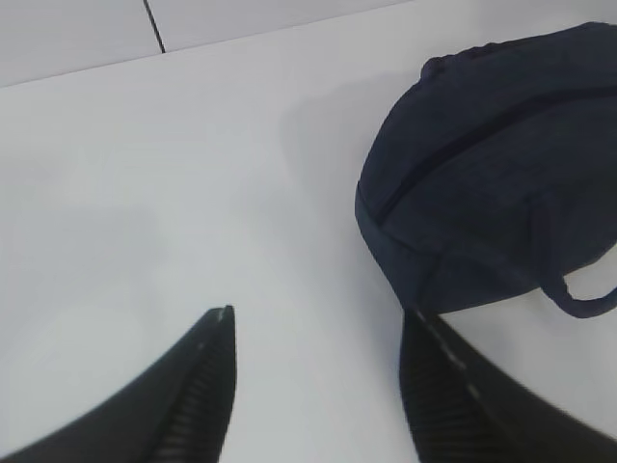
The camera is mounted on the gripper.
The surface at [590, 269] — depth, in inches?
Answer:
Estimated at 17.5 inches.
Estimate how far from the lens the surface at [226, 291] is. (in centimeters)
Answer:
44.1 centimeters.
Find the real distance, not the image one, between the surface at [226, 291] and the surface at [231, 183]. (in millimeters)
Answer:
123 millimeters
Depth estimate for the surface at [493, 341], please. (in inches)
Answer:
Approximately 16.3 inches.
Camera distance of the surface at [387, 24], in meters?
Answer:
Looks like 0.645 meters.
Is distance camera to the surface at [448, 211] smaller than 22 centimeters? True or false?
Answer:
false
